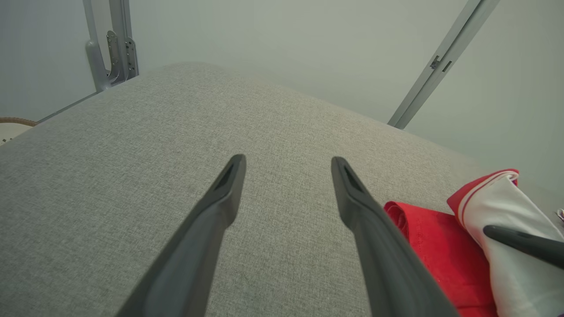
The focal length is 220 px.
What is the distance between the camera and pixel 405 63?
2.032ft

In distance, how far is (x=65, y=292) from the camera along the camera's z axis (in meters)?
0.119

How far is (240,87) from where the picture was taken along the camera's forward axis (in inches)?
14.20

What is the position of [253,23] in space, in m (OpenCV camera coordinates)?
(-0.076, -0.344, 0.564)

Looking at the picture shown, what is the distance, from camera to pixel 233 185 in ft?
0.292

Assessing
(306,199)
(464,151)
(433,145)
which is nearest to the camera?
(306,199)

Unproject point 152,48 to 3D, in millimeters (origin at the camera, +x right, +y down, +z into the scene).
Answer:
(-385, -313, 628)

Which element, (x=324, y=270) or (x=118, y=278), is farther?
(x=324, y=270)

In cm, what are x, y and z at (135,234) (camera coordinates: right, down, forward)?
(-10.6, 5.8, 15.4)

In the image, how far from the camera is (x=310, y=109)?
0.373 metres

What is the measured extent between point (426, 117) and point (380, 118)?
0.487 ft

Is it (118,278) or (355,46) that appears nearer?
(118,278)

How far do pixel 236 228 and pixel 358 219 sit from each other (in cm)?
12.5

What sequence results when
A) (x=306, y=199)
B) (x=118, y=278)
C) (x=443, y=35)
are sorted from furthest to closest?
1. (x=443, y=35)
2. (x=306, y=199)
3. (x=118, y=278)

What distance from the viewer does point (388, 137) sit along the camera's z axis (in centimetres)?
37.6

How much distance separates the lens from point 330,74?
0.651 metres

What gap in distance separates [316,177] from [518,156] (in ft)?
3.020

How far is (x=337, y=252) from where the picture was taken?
0.618 feet

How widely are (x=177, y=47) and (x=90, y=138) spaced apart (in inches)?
20.67

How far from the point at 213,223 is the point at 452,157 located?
1.505 feet

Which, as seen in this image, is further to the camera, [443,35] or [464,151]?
[464,151]

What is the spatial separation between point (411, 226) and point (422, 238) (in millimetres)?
13

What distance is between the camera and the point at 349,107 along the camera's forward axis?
2.370 feet
